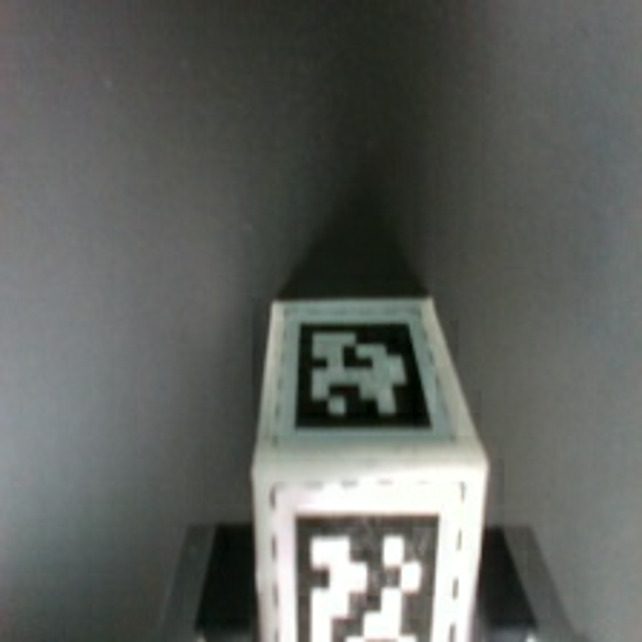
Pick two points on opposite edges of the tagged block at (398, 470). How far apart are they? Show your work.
Actual size ~ 3.0 cm
Edge pixels: (253, 470), (485, 470)
Size in the image = 485 - 253 = 232 px
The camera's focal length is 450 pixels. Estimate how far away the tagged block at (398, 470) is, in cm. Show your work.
Depth = focal length * actual size / size in the image = 450 * 3.0 / 232 = 5.8 cm
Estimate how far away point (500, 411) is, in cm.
9.3
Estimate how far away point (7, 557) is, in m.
0.097
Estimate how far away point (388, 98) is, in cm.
7.7
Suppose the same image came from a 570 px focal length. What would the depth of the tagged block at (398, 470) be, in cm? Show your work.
Depth = focal length * actual size / size in the image = 570 * 3.0 / 232 = 7.4 cm
